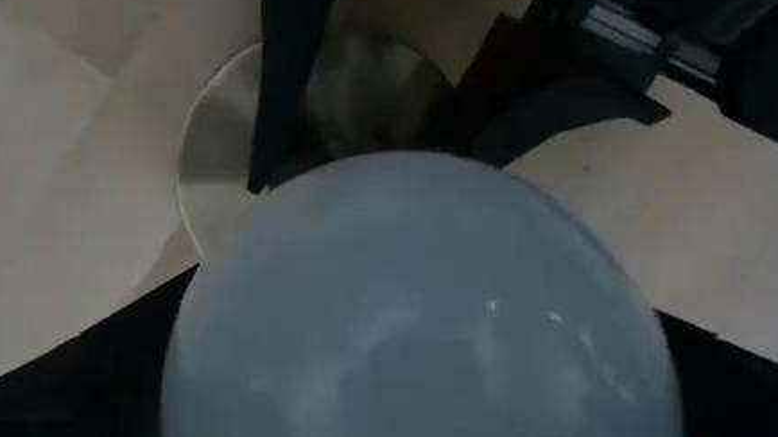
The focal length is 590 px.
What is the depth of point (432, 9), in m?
0.201
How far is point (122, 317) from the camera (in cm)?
8.2
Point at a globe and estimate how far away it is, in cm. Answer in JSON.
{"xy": [414, 334], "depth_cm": 6.1}
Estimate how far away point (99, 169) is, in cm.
20.6
